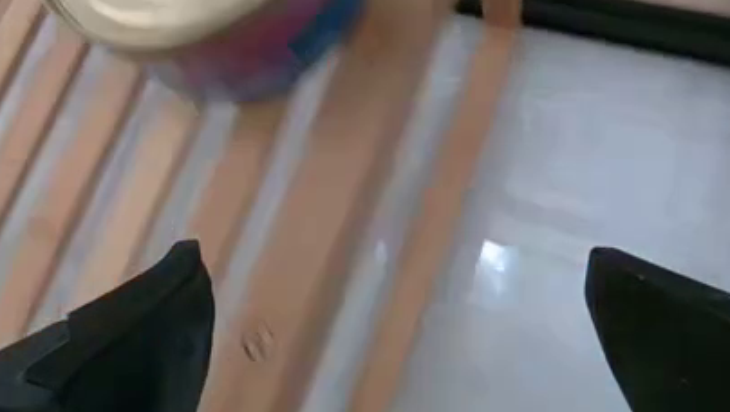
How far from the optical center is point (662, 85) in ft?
1.011

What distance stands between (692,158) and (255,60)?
25.2 cm

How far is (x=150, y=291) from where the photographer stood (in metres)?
0.083

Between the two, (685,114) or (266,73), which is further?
(685,114)

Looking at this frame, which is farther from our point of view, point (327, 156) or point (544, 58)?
point (544, 58)

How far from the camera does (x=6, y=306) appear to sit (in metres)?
0.173

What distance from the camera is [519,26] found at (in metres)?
0.327

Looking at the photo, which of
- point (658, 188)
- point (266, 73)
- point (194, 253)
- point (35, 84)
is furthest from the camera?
point (658, 188)

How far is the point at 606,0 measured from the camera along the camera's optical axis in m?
0.317

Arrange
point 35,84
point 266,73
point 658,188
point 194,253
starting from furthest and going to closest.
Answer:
point 658,188
point 35,84
point 266,73
point 194,253

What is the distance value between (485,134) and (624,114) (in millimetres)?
73

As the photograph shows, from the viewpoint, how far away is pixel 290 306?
143mm

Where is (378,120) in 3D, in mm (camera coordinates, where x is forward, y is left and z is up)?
(149, -3, 22)

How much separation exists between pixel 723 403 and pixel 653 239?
0.238 metres

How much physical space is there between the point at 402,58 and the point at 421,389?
0.201 meters

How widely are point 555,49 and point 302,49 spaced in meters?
0.233

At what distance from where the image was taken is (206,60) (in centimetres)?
12.7

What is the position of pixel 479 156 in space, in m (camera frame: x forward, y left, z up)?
(0.323, -0.063, 0.028)

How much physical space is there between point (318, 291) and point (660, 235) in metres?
0.216

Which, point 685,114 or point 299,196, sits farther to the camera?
point 685,114

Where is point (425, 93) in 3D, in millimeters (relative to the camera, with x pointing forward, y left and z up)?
(338, -35, 66)

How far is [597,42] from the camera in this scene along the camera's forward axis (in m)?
0.322

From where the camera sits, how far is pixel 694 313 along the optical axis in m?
0.079
